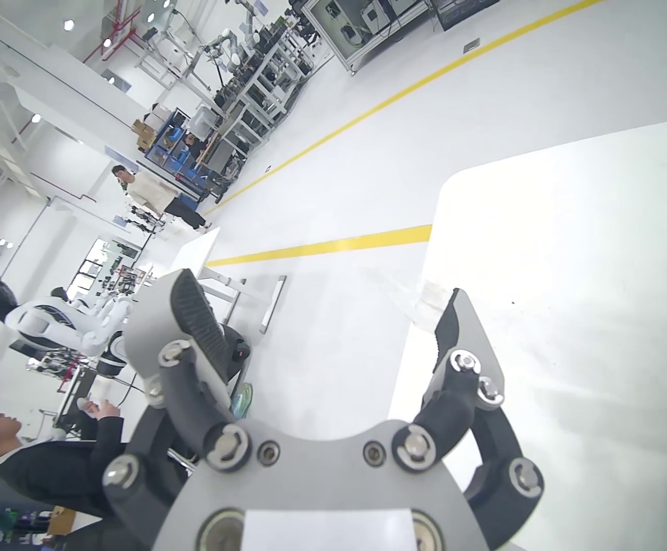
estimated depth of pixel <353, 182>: 1907 mm
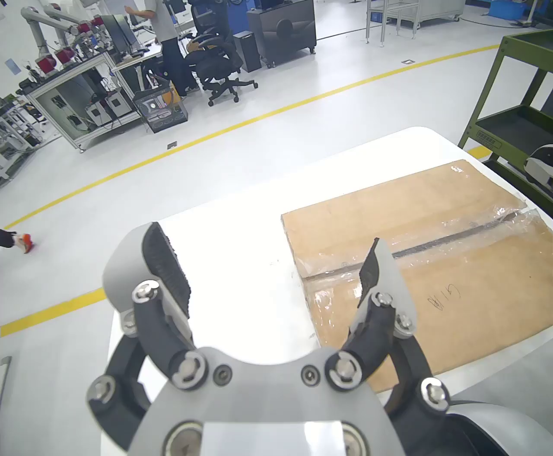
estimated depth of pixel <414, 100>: 1770 mm
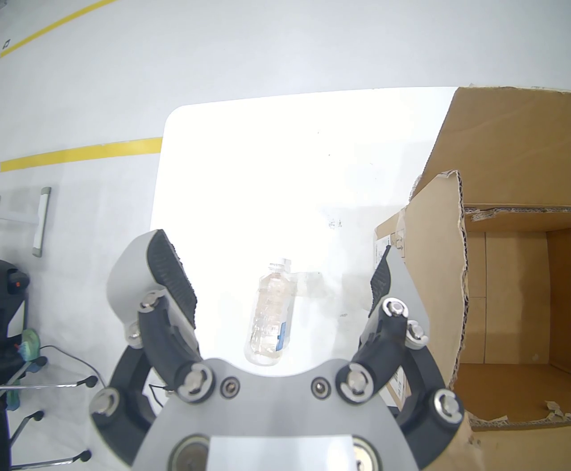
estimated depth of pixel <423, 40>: 1001 mm
